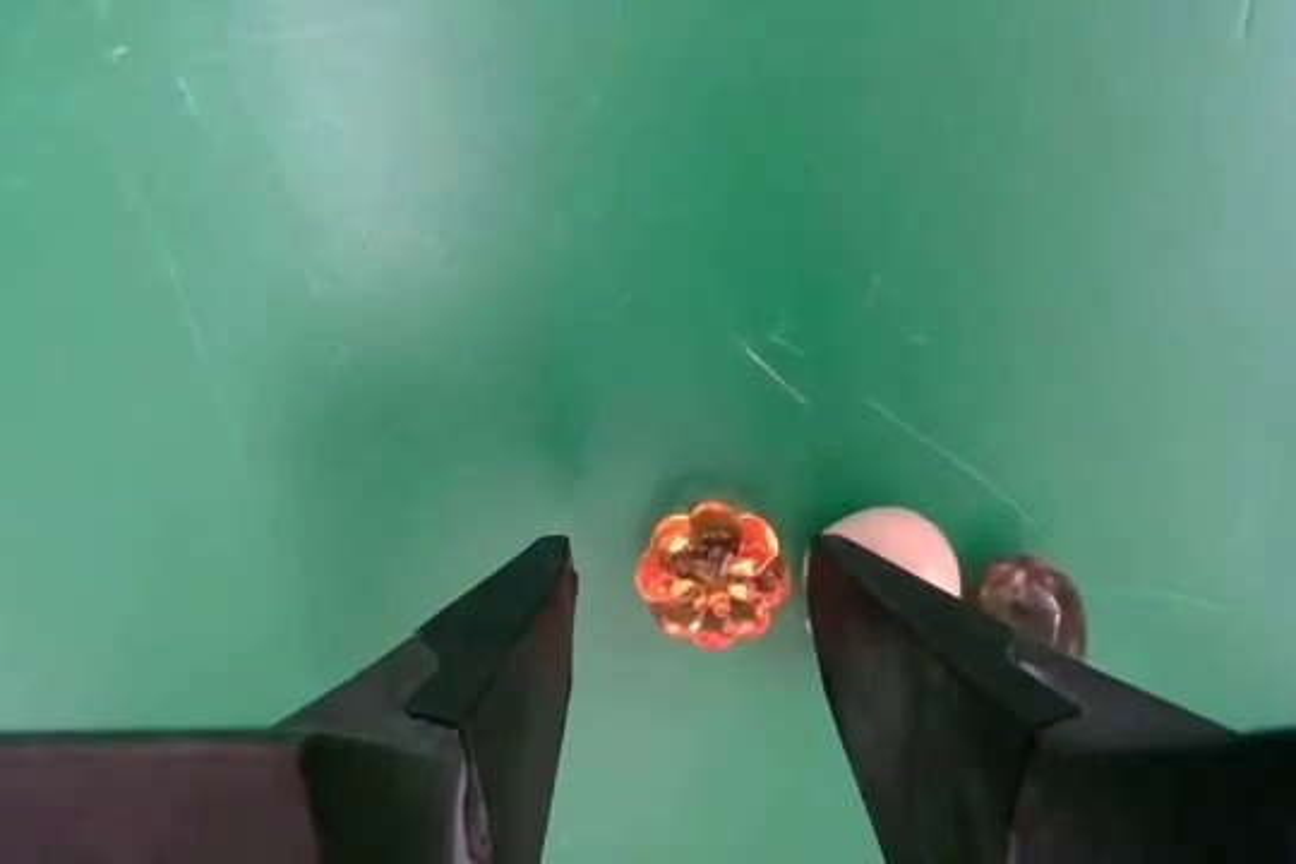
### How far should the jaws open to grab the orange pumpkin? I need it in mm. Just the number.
24

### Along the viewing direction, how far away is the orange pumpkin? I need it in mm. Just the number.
123

